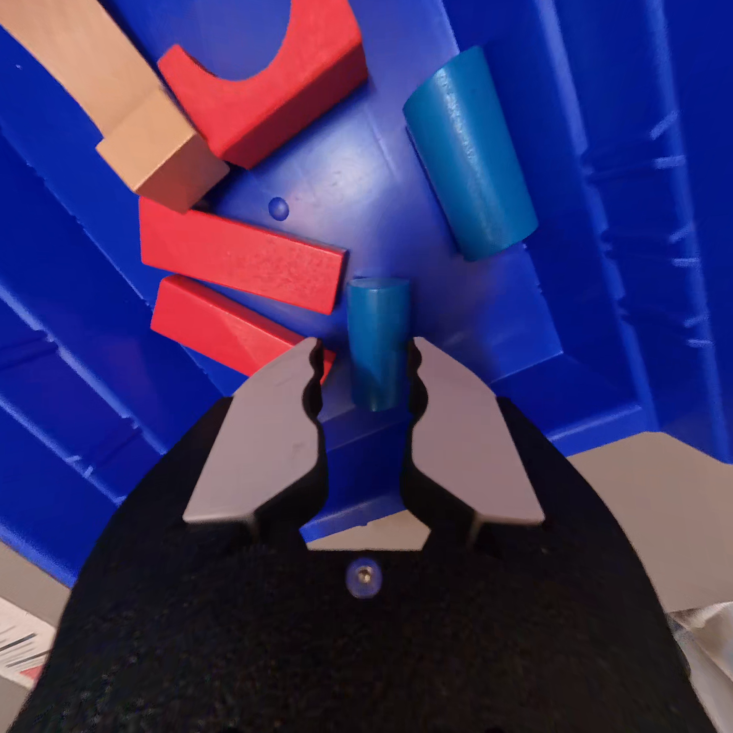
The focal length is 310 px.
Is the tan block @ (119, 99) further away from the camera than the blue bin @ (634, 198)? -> yes
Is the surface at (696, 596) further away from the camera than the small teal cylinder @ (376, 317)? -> yes
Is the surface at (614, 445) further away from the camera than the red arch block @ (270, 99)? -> yes
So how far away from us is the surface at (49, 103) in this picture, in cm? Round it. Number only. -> 13
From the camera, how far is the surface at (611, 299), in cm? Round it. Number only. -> 10
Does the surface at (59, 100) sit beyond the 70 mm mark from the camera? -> yes
